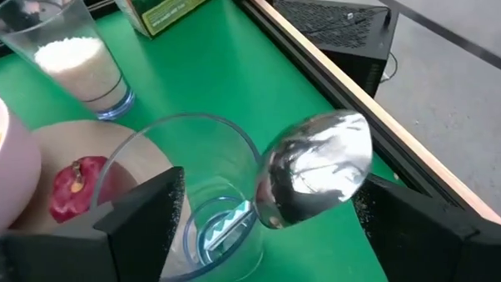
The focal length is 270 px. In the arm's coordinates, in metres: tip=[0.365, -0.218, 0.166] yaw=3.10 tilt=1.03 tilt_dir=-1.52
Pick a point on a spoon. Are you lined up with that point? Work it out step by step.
Spoon: pixel (311, 169)
Where the gripper would land, going straight down: (282, 269)
Error right in the image ≈ 0.015 m
Error up in the image ≈ -0.004 m
Image right, in the arm's axes = (cos(yaw), sin(yaw)) = (cos(3.10), sin(3.10)) = (-0.999, 0.042)
Image up, in the arm's axes = (-sin(yaw), cos(yaw)) = (-0.042, -0.999)
Move = error right * image right + error up * image up = 0.015 * (-0.999, 0.042) + (-0.004) * (-0.042, -0.999) = (-0.015, 0.005) m
Target = tip + move = (0.365, -0.218) + (-0.015, 0.005) = (0.350, -0.213) m
Length of the move = sqrt((-0.015)^2 + 0.005^2) = 0.016 m
Lined up (within 0.02 m)? 0.016 < 0.02, so yes
